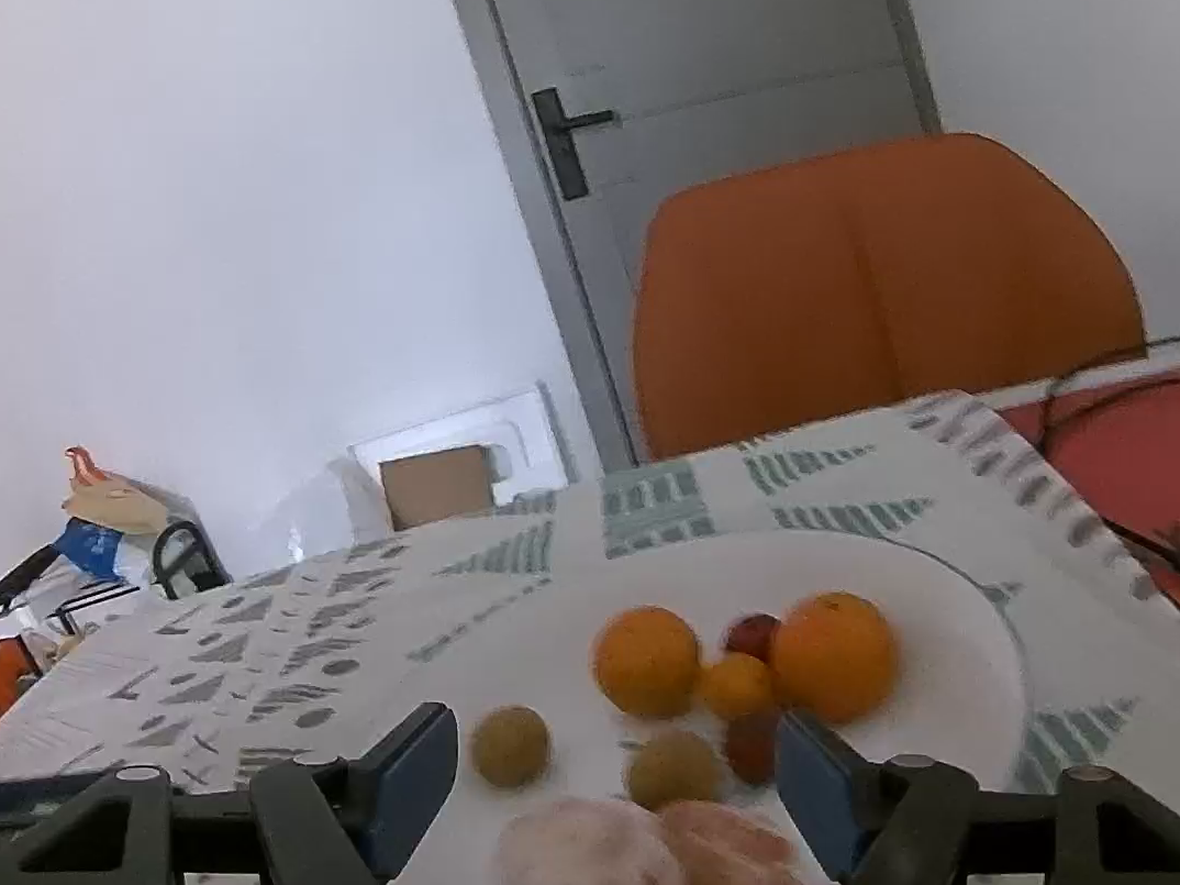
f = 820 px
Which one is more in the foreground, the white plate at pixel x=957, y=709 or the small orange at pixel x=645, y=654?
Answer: white plate
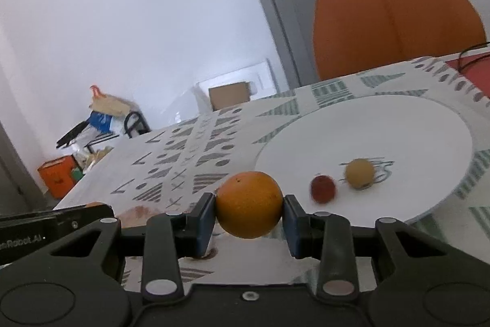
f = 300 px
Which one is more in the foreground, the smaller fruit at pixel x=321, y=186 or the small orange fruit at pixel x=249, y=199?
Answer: small orange fruit
